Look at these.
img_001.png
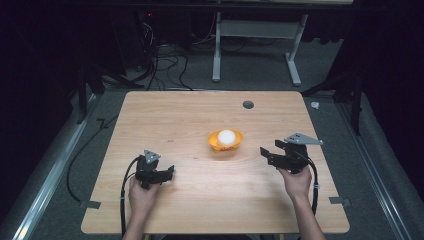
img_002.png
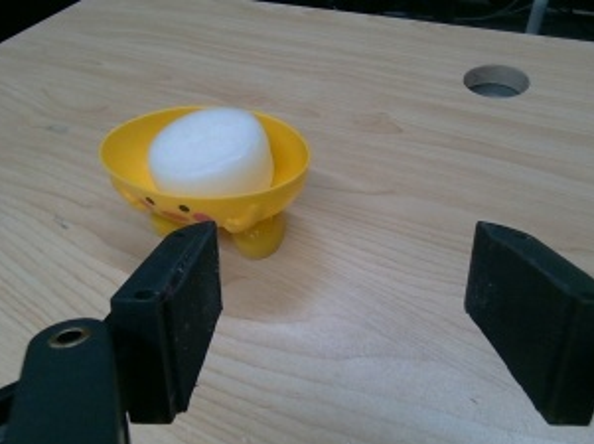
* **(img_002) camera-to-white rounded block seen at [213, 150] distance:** 21.6cm
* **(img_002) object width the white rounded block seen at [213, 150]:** 6.3cm
